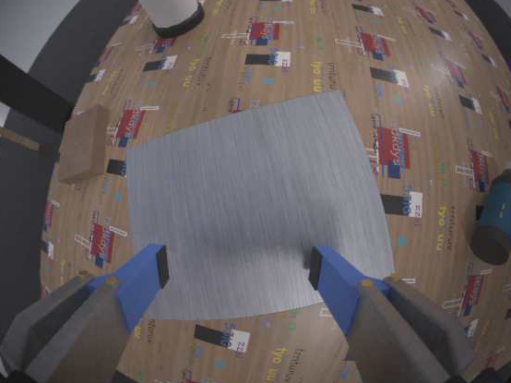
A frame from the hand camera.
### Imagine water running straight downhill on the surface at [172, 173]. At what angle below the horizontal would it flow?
0 deg

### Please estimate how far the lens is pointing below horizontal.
79 deg

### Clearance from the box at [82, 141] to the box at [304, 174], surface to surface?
7.8 cm

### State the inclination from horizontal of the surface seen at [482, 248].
90 deg

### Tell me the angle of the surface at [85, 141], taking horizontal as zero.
0 deg

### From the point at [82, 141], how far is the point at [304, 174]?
27.1 cm

